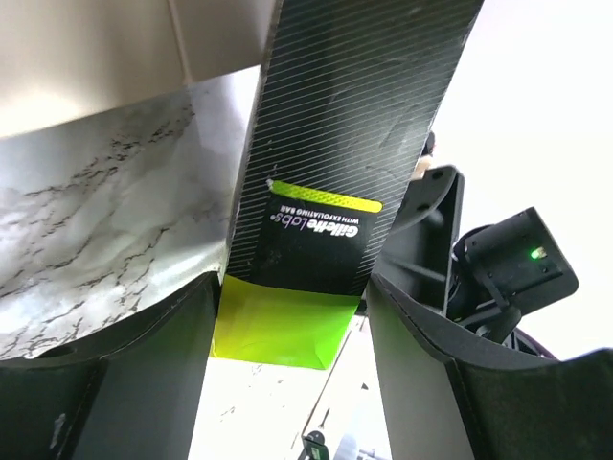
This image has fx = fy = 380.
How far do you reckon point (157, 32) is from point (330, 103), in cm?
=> Roughly 7.2 cm in a straight line.
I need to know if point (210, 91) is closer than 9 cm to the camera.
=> no
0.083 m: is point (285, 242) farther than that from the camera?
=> yes
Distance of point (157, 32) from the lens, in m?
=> Maybe 0.130 m.
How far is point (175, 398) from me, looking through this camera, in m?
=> Depth: 0.100 m.
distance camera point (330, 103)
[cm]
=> 10.7 cm, roughly.
